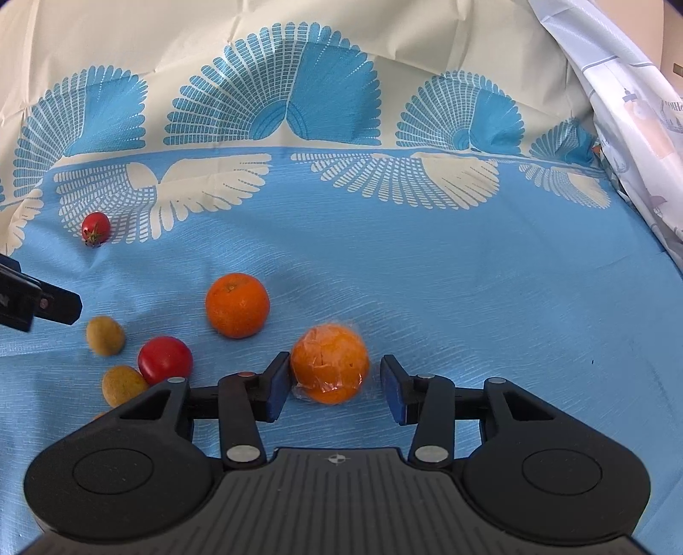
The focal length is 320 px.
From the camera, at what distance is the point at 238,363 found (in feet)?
0.54

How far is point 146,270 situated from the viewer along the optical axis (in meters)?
0.21

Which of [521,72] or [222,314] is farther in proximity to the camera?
[521,72]

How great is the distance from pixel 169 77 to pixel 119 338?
29.8 cm

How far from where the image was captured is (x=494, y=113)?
0.44 metres

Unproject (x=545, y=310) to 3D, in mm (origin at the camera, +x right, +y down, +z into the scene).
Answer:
(156, 18, 203)

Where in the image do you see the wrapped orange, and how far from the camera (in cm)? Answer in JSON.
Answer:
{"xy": [330, 363], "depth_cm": 12.3}

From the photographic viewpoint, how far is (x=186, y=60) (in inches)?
10.76

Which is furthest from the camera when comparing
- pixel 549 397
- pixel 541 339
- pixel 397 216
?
pixel 397 216

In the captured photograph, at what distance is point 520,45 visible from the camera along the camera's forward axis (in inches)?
14.81

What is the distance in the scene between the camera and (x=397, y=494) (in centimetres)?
4.6

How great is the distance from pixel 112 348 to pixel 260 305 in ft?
0.32

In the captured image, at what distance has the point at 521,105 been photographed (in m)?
0.43

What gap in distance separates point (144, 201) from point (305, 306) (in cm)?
22.1

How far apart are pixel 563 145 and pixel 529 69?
0.597 feet

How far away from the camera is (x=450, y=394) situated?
0.08 meters

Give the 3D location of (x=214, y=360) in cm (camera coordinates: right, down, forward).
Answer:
(-6.7, 4.0, 16.3)

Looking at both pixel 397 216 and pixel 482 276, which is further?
pixel 397 216
